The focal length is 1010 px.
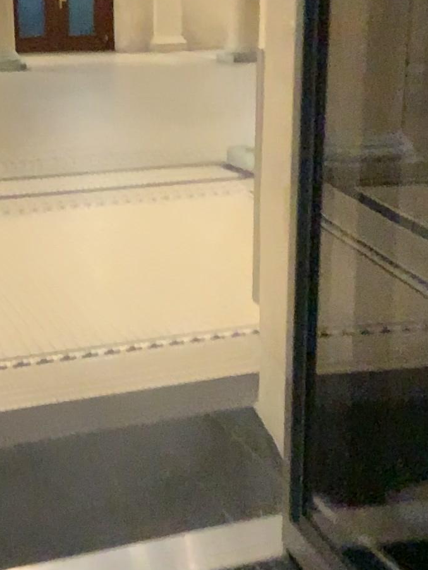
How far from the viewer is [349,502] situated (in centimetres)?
216

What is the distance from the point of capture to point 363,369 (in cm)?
204

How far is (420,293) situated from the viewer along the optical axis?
1894 millimetres

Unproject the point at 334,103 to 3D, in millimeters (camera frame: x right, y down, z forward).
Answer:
(232, -348, 1951)

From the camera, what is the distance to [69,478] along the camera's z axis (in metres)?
2.59

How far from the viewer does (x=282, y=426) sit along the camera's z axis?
2559 mm

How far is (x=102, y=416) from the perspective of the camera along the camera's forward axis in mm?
3018

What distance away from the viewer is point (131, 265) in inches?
180

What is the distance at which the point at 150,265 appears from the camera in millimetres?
4568

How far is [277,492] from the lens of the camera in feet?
8.22
